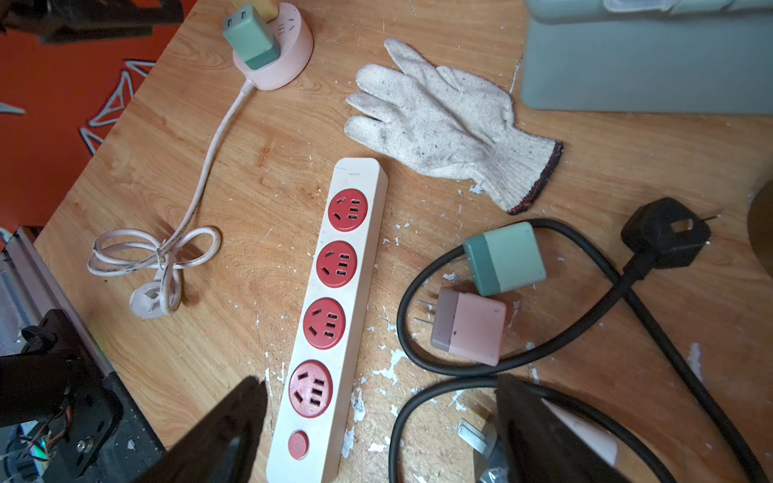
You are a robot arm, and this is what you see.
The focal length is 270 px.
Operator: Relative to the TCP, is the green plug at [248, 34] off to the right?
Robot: No.
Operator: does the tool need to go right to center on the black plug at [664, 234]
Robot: Yes.
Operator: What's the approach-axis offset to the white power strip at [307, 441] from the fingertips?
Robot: Approx. 2.0 inches.
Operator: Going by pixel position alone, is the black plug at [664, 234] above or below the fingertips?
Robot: Above.
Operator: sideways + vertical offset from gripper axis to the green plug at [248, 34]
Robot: Left: 5.6 inches, up: 5.5 inches.
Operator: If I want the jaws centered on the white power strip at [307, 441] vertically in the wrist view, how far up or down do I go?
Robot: Down: 4.9 inches.
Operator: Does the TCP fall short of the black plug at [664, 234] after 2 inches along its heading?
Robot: Yes.
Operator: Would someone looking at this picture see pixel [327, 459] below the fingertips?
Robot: Yes.
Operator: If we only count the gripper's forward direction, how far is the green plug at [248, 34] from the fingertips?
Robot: Approx. 11.2 inches.
